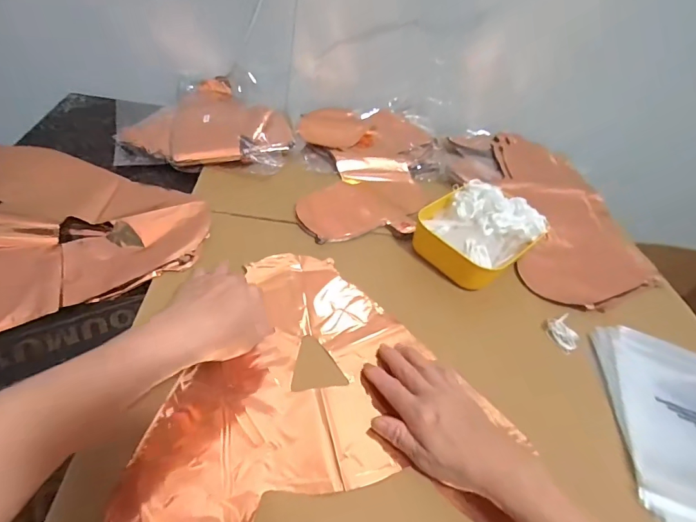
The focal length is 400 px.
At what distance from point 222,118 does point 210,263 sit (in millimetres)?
344

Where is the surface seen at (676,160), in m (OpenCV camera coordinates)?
(0.997, -0.309, 1.351)

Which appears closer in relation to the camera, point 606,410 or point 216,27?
point 606,410

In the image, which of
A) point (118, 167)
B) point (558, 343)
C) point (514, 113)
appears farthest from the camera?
point (514, 113)

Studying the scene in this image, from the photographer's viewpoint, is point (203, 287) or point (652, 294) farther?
point (652, 294)

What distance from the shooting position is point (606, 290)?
665 millimetres

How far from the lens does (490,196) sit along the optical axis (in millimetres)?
608

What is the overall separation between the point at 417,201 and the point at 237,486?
50.9cm

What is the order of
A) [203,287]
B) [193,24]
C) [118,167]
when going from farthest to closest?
[193,24] > [118,167] > [203,287]

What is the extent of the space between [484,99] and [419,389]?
0.752 m

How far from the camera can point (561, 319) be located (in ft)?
1.850

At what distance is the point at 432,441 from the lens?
37.7 cm

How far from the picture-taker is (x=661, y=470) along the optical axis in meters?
0.445

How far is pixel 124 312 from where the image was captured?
1.515 feet

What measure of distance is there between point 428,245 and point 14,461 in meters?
0.505

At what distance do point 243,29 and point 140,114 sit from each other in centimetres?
26.3

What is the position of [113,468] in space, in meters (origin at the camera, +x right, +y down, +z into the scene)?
(-0.202, 0.179, 0.326)

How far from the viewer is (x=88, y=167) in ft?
2.016

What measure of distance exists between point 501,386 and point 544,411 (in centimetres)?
5.1

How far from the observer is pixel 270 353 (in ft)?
1.440

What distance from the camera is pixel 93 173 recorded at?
606 millimetres

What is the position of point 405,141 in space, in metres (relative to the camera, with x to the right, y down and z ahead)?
(0.109, -0.236, 0.812)

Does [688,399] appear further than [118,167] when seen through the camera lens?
No
